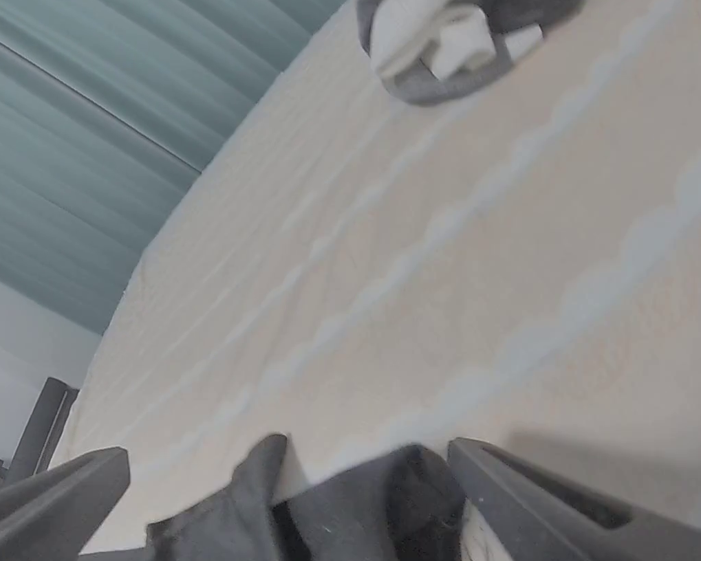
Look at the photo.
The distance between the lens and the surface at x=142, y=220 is 164 centimeters.
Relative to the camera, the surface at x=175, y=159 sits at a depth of 146 centimeters.
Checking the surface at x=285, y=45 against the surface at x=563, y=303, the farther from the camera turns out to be the surface at x=285, y=45.
